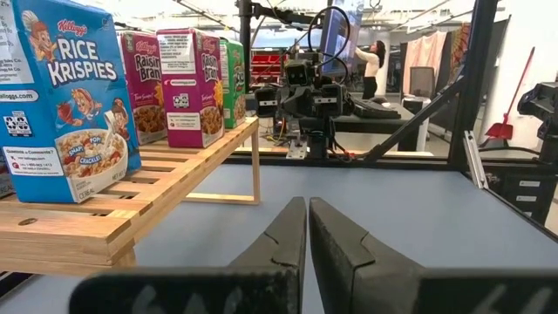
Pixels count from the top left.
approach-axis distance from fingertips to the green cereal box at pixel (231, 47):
32.0 cm
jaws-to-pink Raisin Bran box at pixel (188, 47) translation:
left by 10.1 cm, up by 6.5 cm, forward by 19.9 cm
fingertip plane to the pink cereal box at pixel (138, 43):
23.1 cm
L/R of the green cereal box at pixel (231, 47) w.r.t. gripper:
left
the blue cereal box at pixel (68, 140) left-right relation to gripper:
left
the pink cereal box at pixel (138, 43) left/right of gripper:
left
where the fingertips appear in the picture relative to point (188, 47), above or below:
below
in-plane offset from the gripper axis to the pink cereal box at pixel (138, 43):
left by 16.6 cm, up by 7.1 cm
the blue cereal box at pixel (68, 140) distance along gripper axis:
6.5 cm
